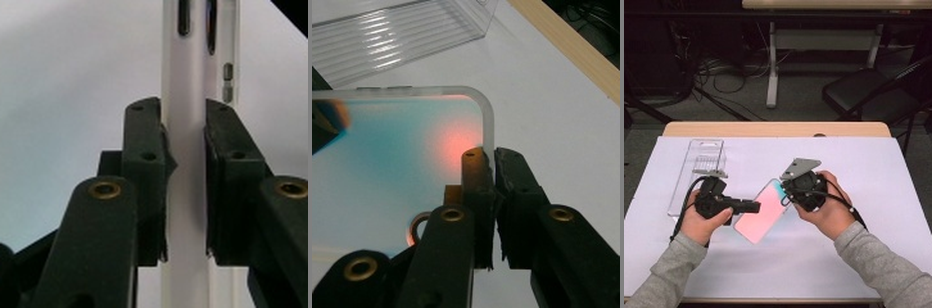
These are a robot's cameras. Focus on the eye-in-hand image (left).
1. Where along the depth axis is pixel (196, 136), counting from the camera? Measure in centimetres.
9.9 centimetres
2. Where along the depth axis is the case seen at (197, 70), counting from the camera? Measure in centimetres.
10.2 centimetres
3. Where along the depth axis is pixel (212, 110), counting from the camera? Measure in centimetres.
10.9 centimetres
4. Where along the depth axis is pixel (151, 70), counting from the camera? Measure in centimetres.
29.9 centimetres
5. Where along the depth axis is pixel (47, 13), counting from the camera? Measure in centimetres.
26.3 centimetres
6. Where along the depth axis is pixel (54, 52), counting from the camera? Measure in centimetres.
25.2 centimetres
